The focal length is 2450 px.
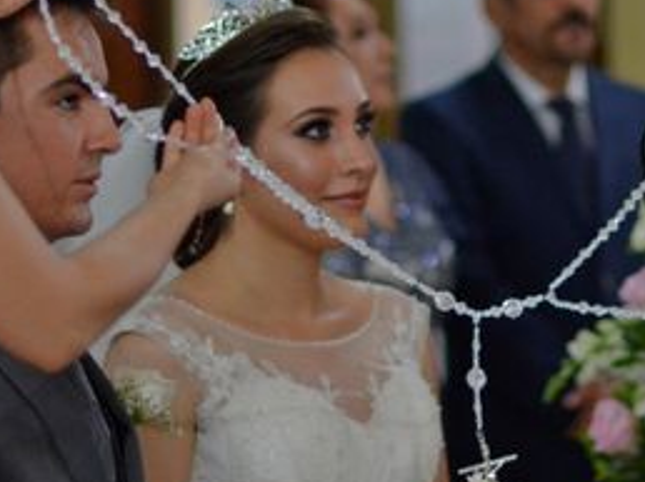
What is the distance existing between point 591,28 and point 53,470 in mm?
3464

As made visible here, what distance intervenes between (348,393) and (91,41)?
3.00 ft

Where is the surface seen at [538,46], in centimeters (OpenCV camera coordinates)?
(50, -45, 565)

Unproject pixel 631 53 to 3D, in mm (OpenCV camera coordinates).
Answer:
(1234, -749, 9789)

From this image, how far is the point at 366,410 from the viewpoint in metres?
3.45

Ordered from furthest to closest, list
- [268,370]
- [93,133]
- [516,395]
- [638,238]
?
[516,395] > [638,238] > [268,370] > [93,133]

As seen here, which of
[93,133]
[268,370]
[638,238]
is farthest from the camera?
[638,238]

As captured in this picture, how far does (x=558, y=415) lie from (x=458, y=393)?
1.03 feet

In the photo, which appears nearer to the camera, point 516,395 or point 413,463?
point 413,463

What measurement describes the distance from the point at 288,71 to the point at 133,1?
676 cm

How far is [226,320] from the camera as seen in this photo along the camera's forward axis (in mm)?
3420

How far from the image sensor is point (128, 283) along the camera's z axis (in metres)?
2.17

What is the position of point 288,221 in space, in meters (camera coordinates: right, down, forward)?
(-0.05, -0.03, 3.41)

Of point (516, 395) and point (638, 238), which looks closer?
point (638, 238)

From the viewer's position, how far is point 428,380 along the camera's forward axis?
3.60 m

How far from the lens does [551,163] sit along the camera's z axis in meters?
5.52

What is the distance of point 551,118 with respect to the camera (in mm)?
5594

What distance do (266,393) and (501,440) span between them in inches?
77.4

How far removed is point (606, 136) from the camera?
18.3 ft

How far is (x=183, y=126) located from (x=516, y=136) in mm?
3105

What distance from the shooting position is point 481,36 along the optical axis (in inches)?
394

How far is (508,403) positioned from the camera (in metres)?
5.33
